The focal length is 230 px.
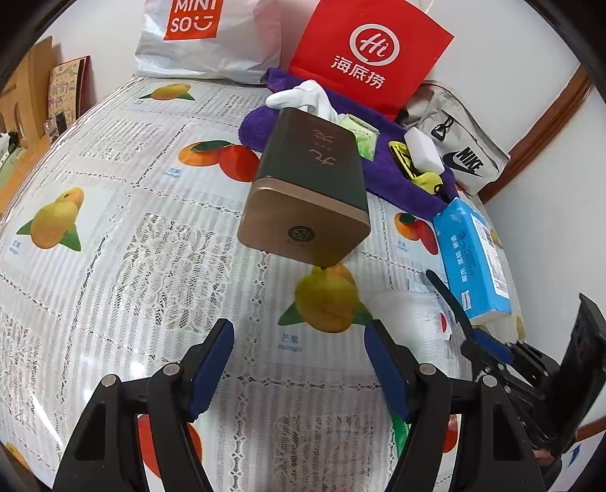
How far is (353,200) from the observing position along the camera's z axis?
143mm

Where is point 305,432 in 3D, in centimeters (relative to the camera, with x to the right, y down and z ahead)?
(0.4, 11.1, 12.3)

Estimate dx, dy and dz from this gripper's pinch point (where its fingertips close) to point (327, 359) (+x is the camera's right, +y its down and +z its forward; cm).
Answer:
(2.0, 3.3, 2.2)

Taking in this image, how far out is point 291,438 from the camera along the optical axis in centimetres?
11.8

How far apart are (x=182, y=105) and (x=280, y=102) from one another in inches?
5.51

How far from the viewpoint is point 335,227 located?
0.474 feet

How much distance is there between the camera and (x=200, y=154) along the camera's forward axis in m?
0.193

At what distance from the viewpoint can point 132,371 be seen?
101 millimetres

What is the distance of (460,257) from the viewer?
9.32 inches

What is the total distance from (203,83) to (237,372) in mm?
391

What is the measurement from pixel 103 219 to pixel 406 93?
0.483m

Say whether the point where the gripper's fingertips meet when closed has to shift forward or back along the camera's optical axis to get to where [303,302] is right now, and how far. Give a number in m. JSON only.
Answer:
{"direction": "forward", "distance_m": 0.036}

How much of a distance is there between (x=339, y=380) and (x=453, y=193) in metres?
0.361

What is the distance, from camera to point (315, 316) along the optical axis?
165mm

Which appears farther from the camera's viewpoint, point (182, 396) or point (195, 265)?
point (195, 265)

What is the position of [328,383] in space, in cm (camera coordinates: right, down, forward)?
(2.0, 8.3, 14.4)

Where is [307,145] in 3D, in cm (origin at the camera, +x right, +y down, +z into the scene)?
(0.6, -8.5, 15.3)

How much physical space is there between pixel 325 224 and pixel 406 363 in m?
0.095

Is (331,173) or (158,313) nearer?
(158,313)

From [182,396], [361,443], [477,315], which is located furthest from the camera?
[477,315]

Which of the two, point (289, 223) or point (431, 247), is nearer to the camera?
point (289, 223)

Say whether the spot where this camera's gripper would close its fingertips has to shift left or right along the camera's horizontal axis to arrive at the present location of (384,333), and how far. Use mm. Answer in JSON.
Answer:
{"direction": "right", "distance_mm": 39}

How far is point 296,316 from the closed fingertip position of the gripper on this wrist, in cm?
2.9

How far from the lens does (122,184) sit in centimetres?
14.8

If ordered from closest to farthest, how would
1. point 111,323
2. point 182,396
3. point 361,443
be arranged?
point 182,396 → point 111,323 → point 361,443

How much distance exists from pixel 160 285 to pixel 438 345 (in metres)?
0.251

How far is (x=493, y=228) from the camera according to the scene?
468 millimetres
